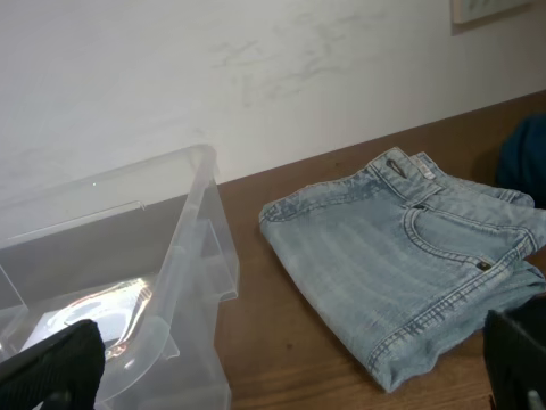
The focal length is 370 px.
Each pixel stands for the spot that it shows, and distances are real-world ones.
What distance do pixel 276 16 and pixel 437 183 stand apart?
1.067 feet

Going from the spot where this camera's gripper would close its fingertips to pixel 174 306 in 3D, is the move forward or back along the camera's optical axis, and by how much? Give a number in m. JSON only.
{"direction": "forward", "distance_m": 0.083}

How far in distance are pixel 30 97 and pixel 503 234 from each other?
2.075 feet

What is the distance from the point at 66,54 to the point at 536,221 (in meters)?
0.603

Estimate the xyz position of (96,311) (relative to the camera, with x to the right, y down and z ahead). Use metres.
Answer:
(-0.199, 0.120, 0.416)

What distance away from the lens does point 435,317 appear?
0.249 meters

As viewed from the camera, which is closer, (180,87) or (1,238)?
(1,238)

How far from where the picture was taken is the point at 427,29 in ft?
1.777

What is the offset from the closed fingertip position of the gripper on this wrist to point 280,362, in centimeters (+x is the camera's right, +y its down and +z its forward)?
(0.5, 9.1, 20.0)

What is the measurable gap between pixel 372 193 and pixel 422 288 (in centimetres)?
15.7

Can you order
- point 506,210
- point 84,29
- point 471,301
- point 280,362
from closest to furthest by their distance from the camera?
point 471,301
point 280,362
point 506,210
point 84,29

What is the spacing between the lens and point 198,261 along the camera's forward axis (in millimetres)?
254

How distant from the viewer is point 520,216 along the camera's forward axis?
12.10 inches

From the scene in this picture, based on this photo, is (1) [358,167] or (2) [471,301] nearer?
(2) [471,301]

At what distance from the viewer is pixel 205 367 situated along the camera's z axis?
0.274 meters

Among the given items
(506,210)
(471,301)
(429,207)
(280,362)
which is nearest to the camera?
(471,301)

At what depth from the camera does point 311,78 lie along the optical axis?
1.850ft

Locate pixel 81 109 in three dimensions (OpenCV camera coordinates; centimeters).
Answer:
(-29.2, -14.5, 56.3)

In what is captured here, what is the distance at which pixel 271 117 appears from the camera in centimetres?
59.0

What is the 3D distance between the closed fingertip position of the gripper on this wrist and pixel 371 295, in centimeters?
20.8

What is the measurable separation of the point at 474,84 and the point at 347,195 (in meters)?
0.351

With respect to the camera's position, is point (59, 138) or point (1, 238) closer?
point (1, 238)

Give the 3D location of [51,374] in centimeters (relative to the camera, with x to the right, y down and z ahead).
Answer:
(-4.5, 3.5, 7.5)

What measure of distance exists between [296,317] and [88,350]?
260 mm

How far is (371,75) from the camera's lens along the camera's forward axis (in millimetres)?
568

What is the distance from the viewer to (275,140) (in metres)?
0.608

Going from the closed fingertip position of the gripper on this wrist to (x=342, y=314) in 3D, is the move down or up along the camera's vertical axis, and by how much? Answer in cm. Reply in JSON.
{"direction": "down", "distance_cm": 4.9}
